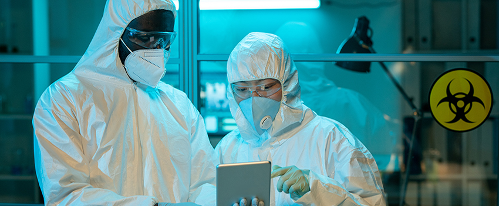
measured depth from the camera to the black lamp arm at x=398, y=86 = 176 cm
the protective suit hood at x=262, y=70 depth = 118 cm
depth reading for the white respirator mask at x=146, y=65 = 114 cm
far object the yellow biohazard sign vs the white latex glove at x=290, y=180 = the yellow biohazard sign
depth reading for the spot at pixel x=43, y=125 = 103 cm
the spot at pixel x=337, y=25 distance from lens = 180 cm
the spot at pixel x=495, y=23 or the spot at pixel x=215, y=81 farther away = the spot at pixel x=495, y=23
